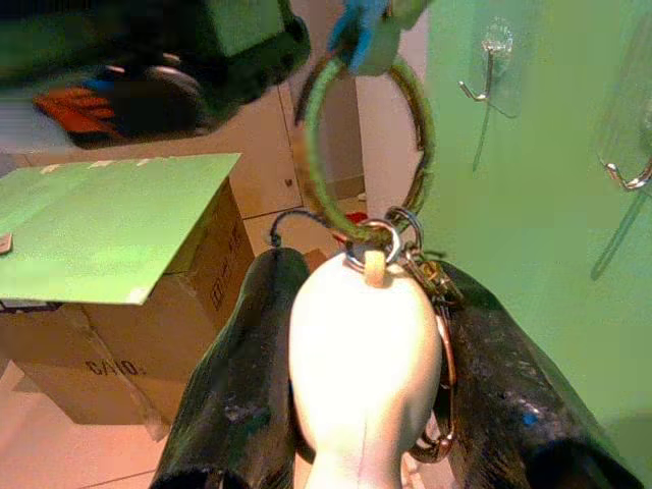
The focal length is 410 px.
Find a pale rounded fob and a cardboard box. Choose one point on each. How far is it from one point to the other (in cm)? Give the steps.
Pale rounded fob: pixel (365, 343), depth: about 6.5 cm
Cardboard box: pixel (114, 345), depth: about 71.2 cm
Difference in the image plane: about 40.8 cm
Depth difference = 71.2 - 6.5 = 64.7 cm
Total distance = sqrt(difference in the image plane^2 + depth difference^2) = sqrt(40.8^2 + 64.7^2) = 76.5 cm
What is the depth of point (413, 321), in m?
0.068
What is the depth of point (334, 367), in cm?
6.3
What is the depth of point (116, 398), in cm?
80.8
